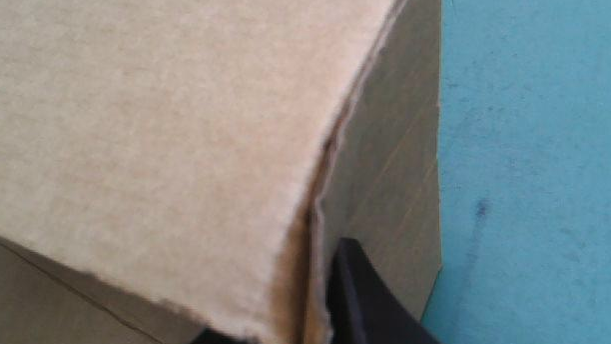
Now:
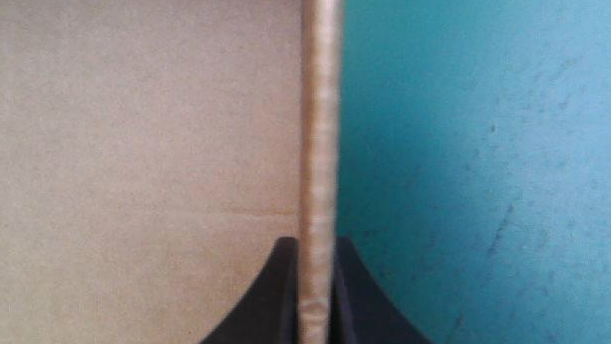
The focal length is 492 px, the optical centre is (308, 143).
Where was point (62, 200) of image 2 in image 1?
out of view
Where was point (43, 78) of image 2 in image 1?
out of view
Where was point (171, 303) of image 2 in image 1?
out of view
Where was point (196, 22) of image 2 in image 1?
out of view
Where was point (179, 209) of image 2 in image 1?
out of view
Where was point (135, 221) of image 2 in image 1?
out of view
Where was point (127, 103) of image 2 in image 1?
out of view
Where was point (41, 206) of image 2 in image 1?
out of view
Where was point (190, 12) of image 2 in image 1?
out of view
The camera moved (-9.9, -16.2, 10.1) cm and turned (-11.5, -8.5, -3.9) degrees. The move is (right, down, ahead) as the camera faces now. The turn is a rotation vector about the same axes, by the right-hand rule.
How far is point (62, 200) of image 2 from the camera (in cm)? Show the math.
In image 1: out of view, so can't triangulate
Depth by eye ≈ 19.6 cm
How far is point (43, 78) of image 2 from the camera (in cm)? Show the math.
In image 1: out of view, so can't triangulate
Depth by eye ≈ 18.9 cm
